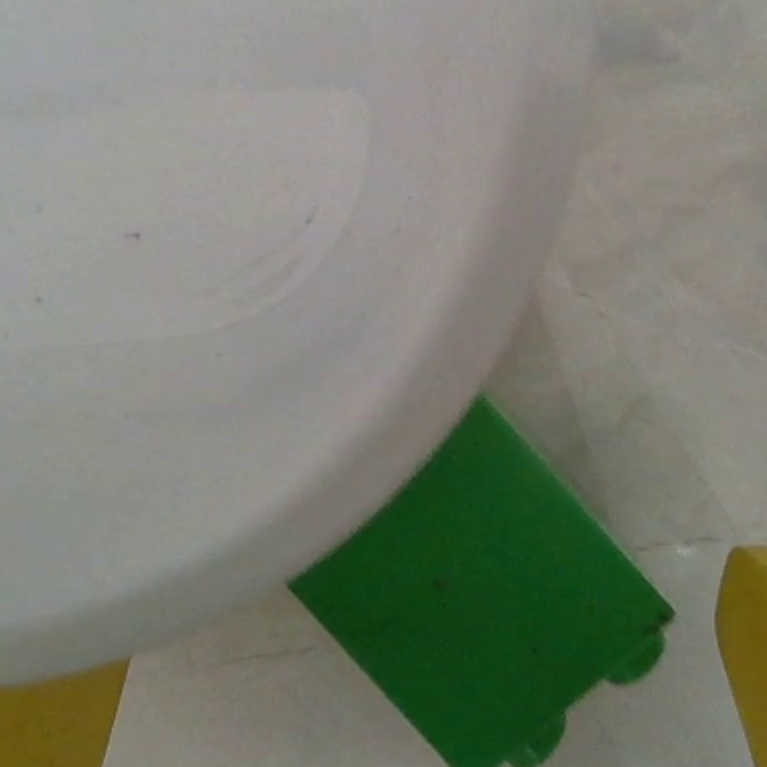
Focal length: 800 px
Closer to the jaws, the white container at (171, 106) or is it the green lego at (487, 603)? Tell me briefly.

Closest is the green lego.

